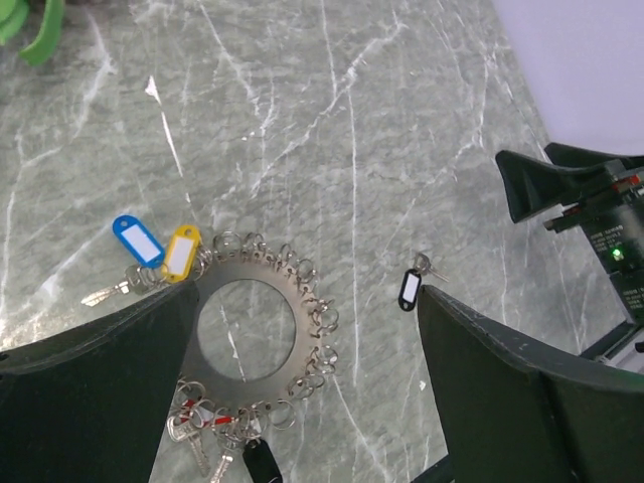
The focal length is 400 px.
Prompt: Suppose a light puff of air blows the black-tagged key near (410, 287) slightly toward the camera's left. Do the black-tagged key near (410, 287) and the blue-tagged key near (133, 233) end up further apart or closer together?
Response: Closer together.

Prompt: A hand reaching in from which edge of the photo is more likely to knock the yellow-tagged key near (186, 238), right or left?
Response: Left.

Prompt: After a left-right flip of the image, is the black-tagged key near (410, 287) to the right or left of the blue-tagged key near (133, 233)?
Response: Left.

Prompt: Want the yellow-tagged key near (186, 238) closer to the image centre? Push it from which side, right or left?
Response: Left.

